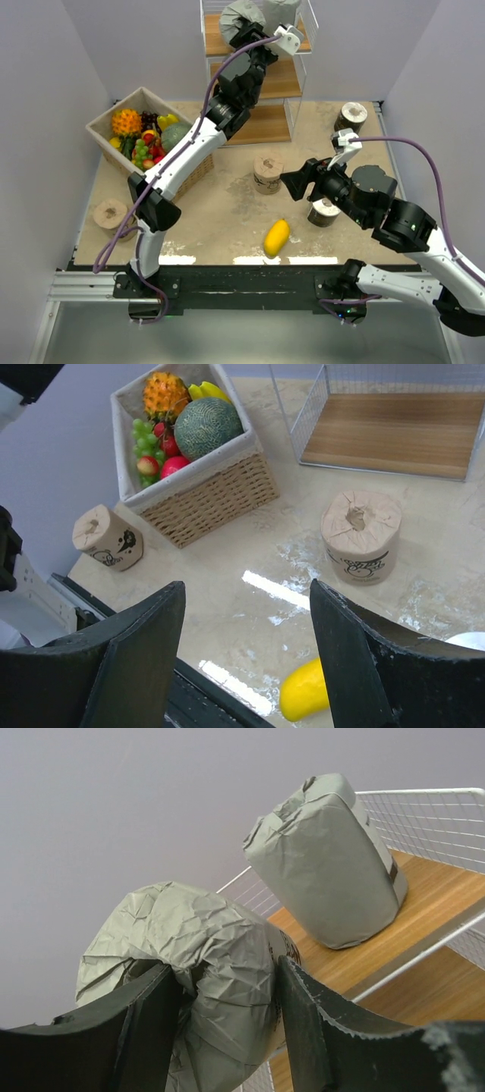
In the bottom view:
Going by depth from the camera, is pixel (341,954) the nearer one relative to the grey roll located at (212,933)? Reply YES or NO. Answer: NO
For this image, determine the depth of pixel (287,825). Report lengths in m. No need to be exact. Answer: 0.20 meters
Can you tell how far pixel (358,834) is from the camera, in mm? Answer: 204 millimeters
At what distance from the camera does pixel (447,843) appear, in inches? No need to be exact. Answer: 9 inches
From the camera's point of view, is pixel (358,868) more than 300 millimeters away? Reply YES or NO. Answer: NO
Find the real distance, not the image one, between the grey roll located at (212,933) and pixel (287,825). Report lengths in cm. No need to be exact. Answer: 11 centimeters
